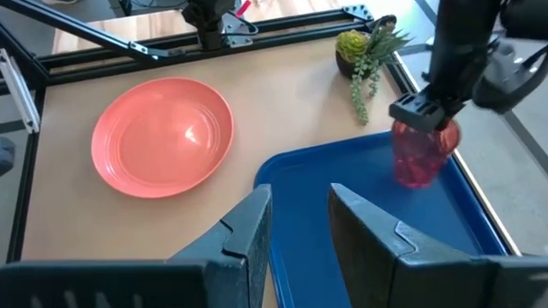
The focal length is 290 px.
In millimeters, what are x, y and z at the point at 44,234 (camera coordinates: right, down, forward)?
(-401, 140, 515)

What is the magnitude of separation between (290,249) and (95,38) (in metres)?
0.59

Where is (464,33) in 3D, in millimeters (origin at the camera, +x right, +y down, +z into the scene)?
(207, -130, 310)

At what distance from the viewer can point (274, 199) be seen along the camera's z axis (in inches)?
20.43

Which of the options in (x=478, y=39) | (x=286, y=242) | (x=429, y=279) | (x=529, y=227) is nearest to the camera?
(x=429, y=279)

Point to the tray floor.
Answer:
(389, 206)

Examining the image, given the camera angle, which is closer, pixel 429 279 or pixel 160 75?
pixel 429 279

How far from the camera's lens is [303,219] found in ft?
1.66

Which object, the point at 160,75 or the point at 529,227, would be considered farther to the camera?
the point at 529,227

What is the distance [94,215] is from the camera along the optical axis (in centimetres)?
51.9

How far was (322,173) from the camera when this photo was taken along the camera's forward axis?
1.779 ft

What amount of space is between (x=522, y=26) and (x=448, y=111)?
0.12 metres

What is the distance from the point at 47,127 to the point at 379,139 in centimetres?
68.1

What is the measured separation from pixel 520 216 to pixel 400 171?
145.7cm

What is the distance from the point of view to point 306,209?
1.681ft

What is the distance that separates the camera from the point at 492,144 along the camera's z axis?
163.3cm

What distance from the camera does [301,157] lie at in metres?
0.55

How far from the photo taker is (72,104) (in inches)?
25.23
